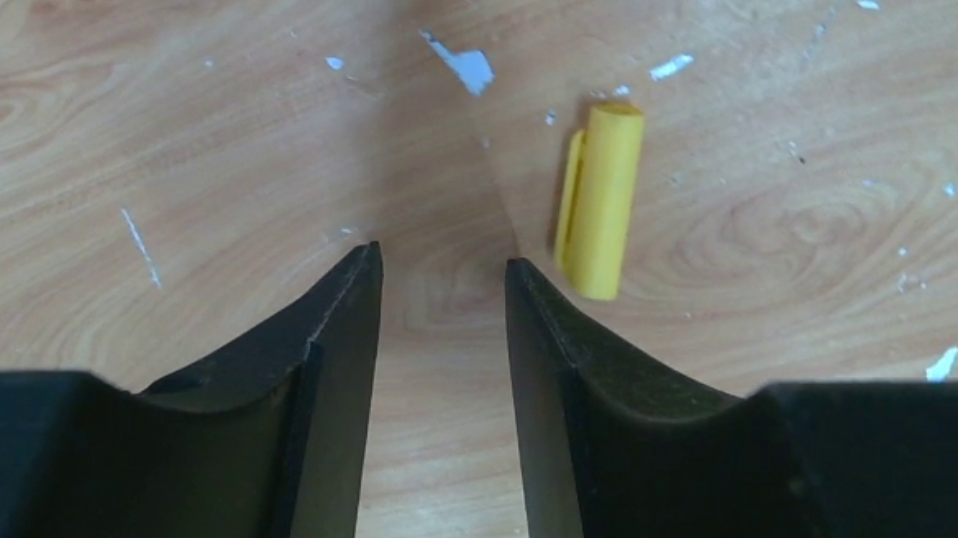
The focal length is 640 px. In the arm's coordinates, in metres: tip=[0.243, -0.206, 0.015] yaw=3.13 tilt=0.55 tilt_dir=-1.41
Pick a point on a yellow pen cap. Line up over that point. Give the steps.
Yellow pen cap: pixel (606, 148)
Going straight down, the gripper lands at: (441, 259)
Offset right in the image ≈ 0.034 m
Offset up in the image ≈ 0.031 m
Image right, in the arm's axes = (cos(yaw), sin(yaw)) = (cos(3.13), sin(3.13)) = (-1.000, 0.012)
Image up, in the arm's axes = (-sin(yaw), cos(yaw)) = (-0.012, -1.000)
Move = offset right × image right + offset up × image up = 0.034 × (-1.000, 0.012) + 0.031 × (-0.012, -1.000) = (-0.034, -0.031) m
Target = tip + move = (0.243, -0.206) + (-0.034, -0.031) = (0.209, -0.237) m
Distance to move = √((-0.034)² + (-0.031)²) = 0.046 m
Lined up already (within 0.02 m)? 0.046 ≥ 0.02, so no
